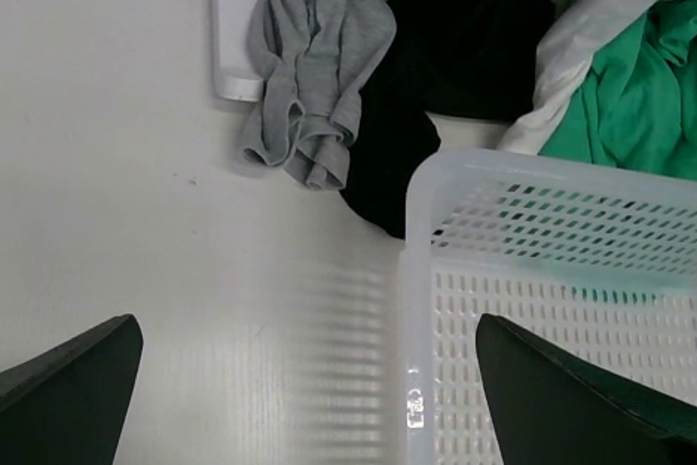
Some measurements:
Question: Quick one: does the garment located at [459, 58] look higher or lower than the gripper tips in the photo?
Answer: higher

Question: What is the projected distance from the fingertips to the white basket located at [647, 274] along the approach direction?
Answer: 7.7 in

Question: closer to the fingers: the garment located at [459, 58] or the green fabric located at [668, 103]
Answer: the garment

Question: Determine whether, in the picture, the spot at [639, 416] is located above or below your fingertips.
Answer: below

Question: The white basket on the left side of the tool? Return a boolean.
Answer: false

